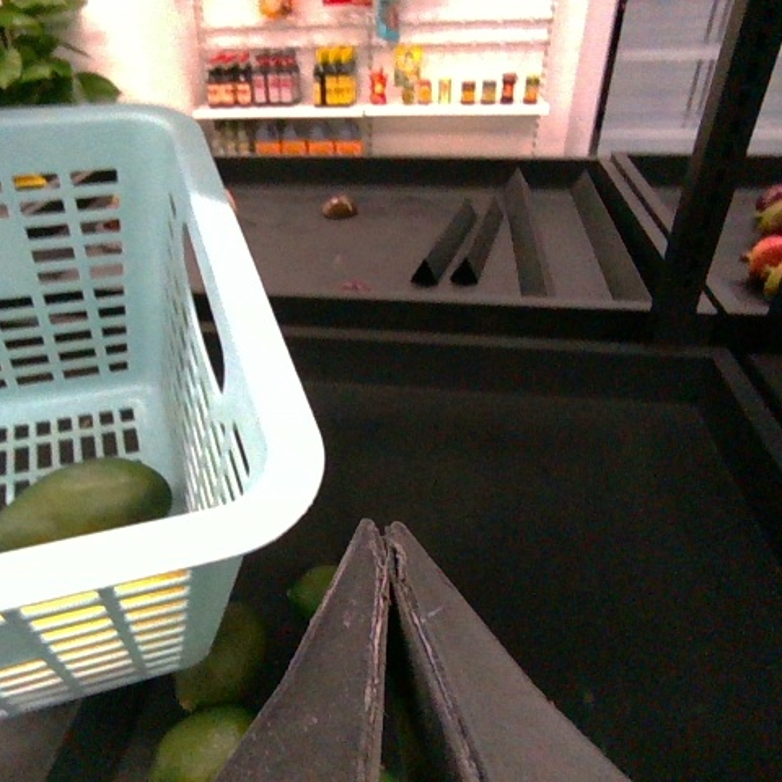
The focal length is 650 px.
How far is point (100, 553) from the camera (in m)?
0.162
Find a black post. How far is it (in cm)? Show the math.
Position in the image: (720, 131)
Opposite edges: (691, 160), (736, 174)
Apparent size = √((736 - 691)² + (174 - 160)²) = 47 px
Real size ≈ 4.6 cm
Distance from the camera = focal length · real size / apparent size = 650 · 4.6 / 47 = 63.6 cm
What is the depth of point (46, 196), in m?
0.353
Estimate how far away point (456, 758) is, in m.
0.064
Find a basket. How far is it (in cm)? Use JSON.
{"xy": [4, 326], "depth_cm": 42.4}
